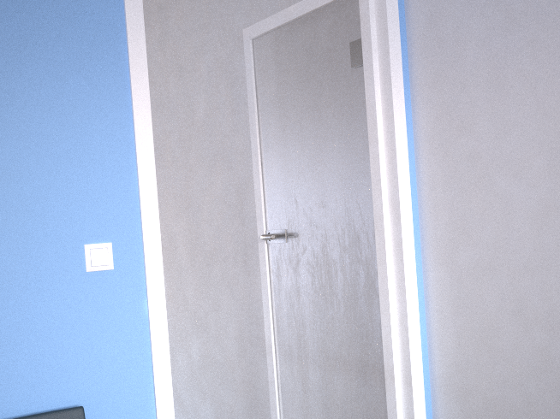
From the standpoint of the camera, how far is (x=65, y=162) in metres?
2.23

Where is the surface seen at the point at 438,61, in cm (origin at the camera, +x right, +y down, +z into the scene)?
(57, -53, 269)

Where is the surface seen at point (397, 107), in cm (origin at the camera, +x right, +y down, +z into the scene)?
(44, -38, 280)

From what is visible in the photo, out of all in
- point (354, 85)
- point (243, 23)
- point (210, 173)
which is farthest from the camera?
point (210, 173)

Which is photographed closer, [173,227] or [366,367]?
[366,367]

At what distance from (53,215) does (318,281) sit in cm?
134

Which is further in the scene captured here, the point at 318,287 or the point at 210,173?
the point at 210,173

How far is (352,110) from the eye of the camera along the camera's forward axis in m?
2.98

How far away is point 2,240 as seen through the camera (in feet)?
7.00

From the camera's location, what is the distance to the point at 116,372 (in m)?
2.26

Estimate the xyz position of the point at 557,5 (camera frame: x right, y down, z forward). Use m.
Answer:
(0.82, -0.60, 2.22)

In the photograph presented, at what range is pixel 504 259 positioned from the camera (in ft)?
8.04

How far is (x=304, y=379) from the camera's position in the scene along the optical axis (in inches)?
132

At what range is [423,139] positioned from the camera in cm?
279

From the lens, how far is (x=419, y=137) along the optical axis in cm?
281

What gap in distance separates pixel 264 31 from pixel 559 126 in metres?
1.63

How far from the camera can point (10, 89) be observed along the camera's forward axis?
2167 millimetres

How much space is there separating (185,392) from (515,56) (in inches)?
137

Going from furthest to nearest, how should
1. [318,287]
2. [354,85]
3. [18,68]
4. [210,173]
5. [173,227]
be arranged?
[173,227]
[210,173]
[318,287]
[354,85]
[18,68]

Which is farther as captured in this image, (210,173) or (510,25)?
(210,173)

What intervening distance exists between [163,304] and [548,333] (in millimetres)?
1192

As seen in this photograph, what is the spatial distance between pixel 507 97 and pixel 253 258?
6.48 feet

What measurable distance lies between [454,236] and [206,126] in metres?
2.21
